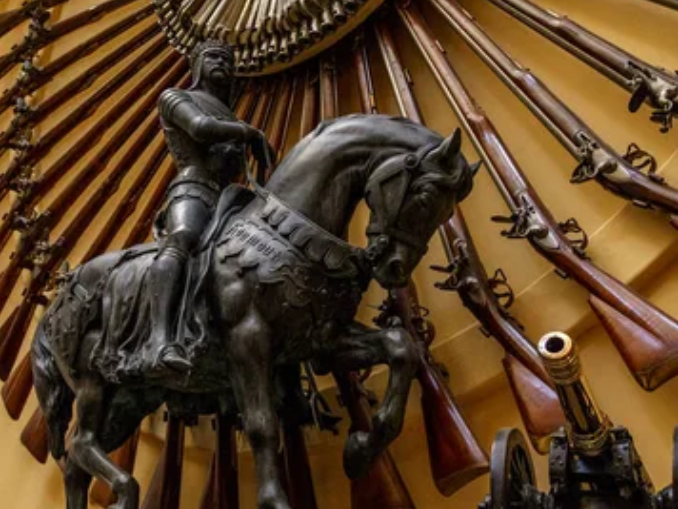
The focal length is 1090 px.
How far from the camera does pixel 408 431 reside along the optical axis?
2156 mm

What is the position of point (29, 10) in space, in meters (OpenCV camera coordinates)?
(-0.96, -0.76, 3.34)

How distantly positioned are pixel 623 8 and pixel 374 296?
0.77 m

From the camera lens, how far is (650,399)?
6.15 ft

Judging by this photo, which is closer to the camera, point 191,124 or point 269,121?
point 191,124

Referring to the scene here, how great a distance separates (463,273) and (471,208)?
28 centimetres

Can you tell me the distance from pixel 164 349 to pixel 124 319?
18cm

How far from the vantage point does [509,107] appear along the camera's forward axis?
2247mm

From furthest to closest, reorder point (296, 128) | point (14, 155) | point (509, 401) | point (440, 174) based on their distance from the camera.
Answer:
point (14, 155)
point (296, 128)
point (509, 401)
point (440, 174)

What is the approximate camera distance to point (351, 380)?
6.92 ft

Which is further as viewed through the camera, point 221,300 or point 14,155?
point 14,155

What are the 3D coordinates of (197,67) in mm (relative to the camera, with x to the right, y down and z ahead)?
(-280, -368, 2131)

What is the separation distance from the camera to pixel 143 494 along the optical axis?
8.38 feet

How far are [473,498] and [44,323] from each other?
90 centimetres

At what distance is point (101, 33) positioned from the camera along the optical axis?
10.2 feet

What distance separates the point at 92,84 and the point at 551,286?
171cm

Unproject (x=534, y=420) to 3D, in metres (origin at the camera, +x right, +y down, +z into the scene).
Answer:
(0.32, 0.27, 1.82)

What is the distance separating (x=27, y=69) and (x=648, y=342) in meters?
2.16

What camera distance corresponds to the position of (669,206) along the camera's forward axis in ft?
5.88

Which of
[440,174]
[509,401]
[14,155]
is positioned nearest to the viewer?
[440,174]

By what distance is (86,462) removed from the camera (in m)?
1.97

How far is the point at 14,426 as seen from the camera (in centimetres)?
308

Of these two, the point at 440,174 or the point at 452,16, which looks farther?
the point at 452,16
